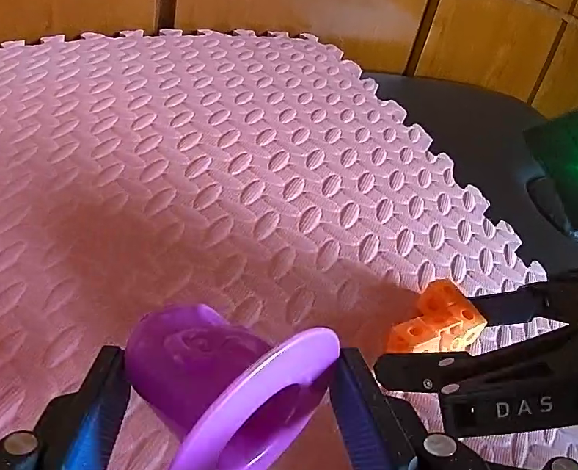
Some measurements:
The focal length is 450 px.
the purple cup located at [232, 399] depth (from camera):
8.4 centimetres
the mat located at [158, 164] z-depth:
30.6 centimetres
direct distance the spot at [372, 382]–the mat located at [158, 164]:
24.8 centimetres
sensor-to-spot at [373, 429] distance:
8.5 centimetres
